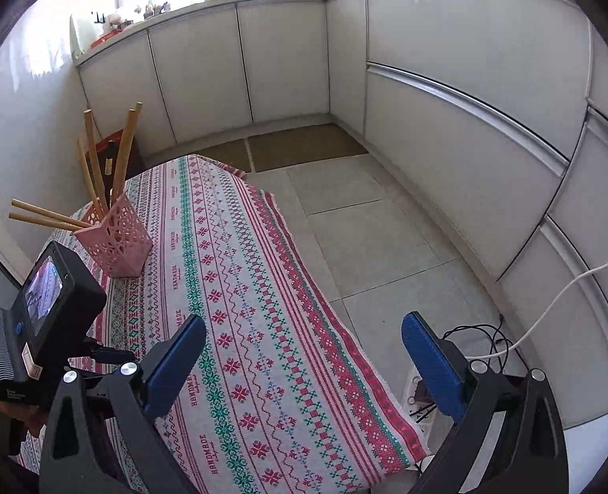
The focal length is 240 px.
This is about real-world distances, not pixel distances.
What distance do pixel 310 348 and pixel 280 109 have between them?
1.19 meters

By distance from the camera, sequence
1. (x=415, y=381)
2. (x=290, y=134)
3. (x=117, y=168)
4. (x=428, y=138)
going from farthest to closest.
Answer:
(x=290, y=134) → (x=428, y=138) → (x=415, y=381) → (x=117, y=168)

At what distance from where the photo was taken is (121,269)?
0.904ft

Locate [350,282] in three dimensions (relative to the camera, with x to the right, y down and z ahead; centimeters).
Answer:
(11.1, 8.5, 57.9)

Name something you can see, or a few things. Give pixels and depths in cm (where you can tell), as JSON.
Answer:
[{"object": "tiled floor", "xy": [368, 233], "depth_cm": 68.2}, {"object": "white cable", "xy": [552, 305]}]

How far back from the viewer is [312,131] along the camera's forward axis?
3.835 feet

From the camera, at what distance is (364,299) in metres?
0.55

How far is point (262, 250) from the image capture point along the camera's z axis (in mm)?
306

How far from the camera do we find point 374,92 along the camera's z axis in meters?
0.72

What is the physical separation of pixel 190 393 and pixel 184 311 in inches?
3.82

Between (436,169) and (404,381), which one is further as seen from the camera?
(436,169)

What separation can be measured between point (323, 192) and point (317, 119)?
24.75 inches

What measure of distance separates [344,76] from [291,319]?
3.435 ft

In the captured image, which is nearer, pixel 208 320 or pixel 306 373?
pixel 306 373

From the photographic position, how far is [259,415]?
178 mm

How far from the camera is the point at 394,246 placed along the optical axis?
2.120 ft

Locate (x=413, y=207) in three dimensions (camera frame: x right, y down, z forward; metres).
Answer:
(0.361, -0.130, 0.748)

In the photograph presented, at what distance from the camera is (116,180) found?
23.5 centimetres
